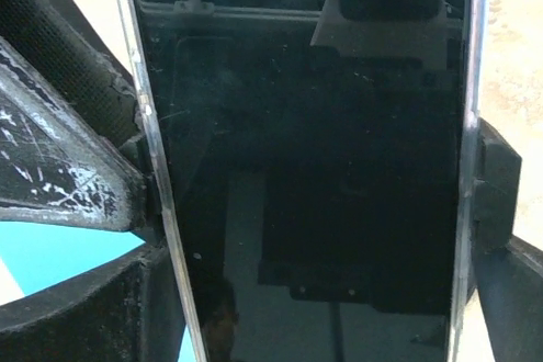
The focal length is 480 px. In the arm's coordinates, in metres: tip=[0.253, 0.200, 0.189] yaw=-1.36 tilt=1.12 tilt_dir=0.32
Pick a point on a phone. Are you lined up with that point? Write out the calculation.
Phone: at (303, 15)
Spot straight below the gripper: (335, 231)
Offset right in the image ~ 0.008 m, ignoring height (the point only appears left of the landing spot because of the viewpoint)
Offset up in the image ~ 0.036 m
Image right, in the arm's axes = (cos(yaw), sin(yaw)) = (cos(-1.36), sin(-1.36)) = (0.209, -0.978)
Image up, in the arm's axes = (-sin(yaw), cos(yaw)) = (0.978, 0.209)
Move = offset right * image right + offset up * image up = 0.008 * (0.209, -0.978) + 0.036 * (0.978, 0.209) = (0.037, 0.000) m
Target = tip + move = (0.253, 0.200) + (0.037, 0.000) = (0.290, 0.200) m
Length of the move = sqrt(0.037**2 + 0.000**2) = 0.037 m
Lined up (within 0.02 m)? 0.037 >= 0.02, so no
